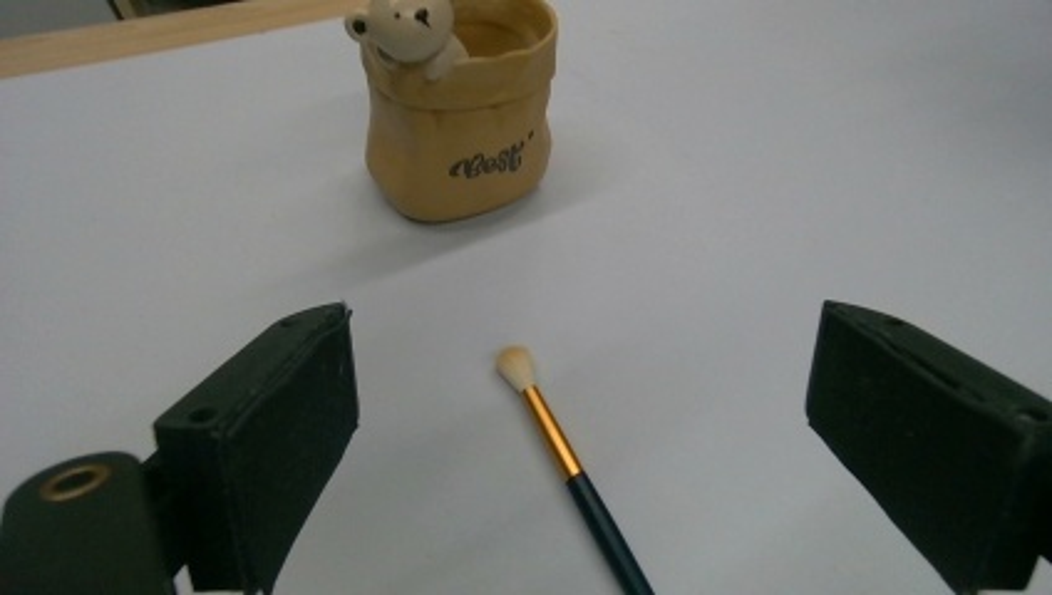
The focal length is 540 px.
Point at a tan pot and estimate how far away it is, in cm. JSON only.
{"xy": [465, 112], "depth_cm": 20.8}
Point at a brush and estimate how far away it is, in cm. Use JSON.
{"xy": [564, 462], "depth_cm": 18.1}
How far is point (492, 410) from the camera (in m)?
0.195
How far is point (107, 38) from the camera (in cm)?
36.5
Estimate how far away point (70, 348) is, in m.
0.200
